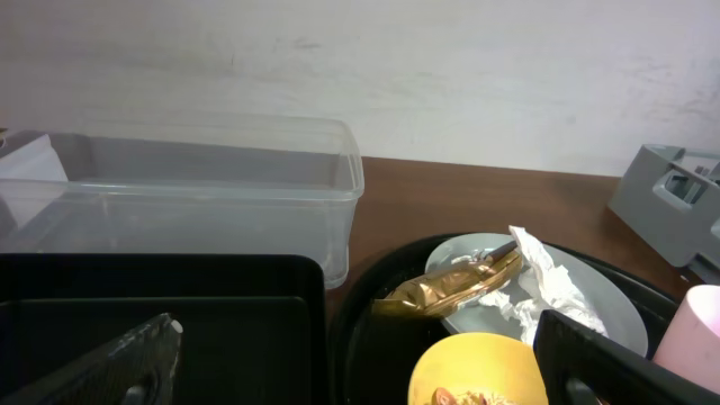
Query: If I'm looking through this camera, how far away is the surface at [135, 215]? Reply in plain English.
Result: Roughly 29.1 centimeters.
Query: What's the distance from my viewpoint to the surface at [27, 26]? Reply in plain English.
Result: 52.1 centimeters or so.
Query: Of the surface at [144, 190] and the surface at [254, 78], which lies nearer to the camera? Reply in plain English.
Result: Pretty sure it's the surface at [144, 190].
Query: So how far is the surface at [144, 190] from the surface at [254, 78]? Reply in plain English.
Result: approx 34.6 centimeters
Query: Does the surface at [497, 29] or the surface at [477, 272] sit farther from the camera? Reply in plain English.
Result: The surface at [497, 29] is further away.
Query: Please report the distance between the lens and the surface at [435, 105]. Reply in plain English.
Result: I'd say 59.9 centimeters.
